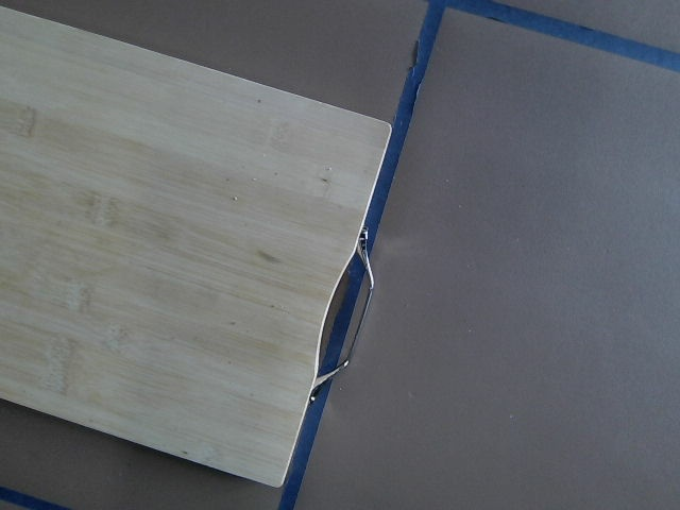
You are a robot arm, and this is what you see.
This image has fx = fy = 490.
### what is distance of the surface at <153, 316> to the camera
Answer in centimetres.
31.1 cm

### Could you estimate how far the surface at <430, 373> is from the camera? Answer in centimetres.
31.7 cm

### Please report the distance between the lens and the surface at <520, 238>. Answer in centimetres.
30.7 cm

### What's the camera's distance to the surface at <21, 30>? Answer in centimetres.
30.6 cm

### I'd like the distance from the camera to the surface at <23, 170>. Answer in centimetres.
30.9 cm

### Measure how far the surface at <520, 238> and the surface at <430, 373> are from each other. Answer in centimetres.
10.3 cm

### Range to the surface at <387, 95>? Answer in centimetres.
30.5 cm

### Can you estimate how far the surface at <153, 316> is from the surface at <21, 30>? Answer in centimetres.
19.7 cm

